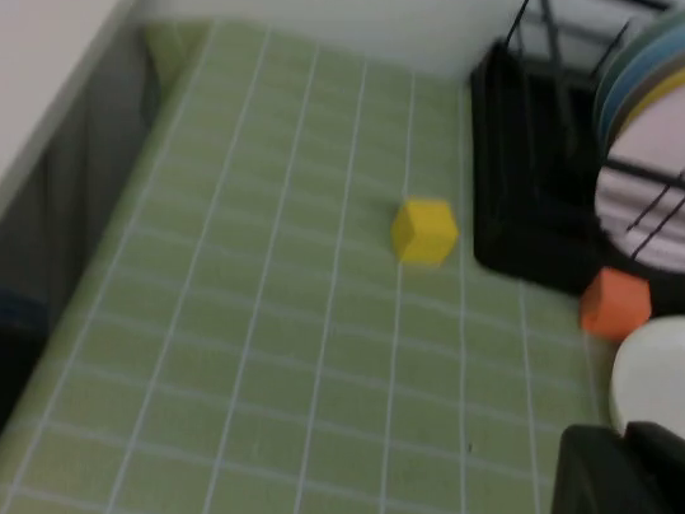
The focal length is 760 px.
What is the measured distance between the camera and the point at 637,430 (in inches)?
4.25

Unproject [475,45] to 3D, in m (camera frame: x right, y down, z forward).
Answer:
(0.129, -0.205, 0.759)

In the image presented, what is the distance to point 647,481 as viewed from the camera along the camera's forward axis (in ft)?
0.301

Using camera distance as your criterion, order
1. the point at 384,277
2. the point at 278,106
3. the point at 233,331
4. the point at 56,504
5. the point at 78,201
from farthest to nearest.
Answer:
the point at 78,201, the point at 278,106, the point at 384,277, the point at 233,331, the point at 56,504

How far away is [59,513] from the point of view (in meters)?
0.382

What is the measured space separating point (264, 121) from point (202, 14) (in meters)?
0.178

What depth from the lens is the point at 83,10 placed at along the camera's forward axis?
0.616m

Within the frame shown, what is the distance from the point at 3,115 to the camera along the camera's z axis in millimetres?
510

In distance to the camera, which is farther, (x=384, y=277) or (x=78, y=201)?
(x=78, y=201)

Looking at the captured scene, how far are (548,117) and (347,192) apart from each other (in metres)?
0.225

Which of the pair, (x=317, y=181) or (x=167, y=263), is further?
(x=317, y=181)

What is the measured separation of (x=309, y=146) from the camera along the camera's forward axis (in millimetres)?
642

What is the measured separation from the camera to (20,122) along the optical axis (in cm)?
51.0

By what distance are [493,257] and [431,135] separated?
0.161 metres

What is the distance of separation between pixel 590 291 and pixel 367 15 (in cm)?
34.2

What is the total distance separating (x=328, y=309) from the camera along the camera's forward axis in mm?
526

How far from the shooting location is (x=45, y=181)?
88.3 centimetres

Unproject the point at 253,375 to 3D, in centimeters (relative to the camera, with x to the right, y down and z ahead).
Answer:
(-5.5, 7.4, 47.2)

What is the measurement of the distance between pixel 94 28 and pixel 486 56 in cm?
36.9

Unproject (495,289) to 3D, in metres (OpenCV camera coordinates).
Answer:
(0.116, 0.025, 0.588)

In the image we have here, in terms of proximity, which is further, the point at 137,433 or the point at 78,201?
the point at 78,201

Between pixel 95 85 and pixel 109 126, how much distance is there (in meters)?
0.052

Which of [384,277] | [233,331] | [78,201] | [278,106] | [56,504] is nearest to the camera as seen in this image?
[56,504]
